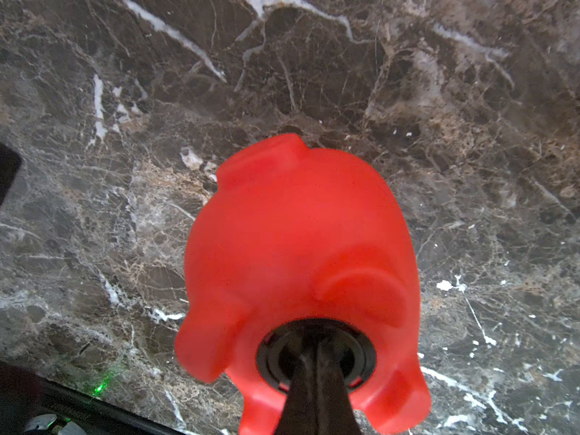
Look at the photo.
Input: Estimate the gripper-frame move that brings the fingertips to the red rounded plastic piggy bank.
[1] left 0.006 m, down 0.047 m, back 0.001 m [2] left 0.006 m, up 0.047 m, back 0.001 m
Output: 2
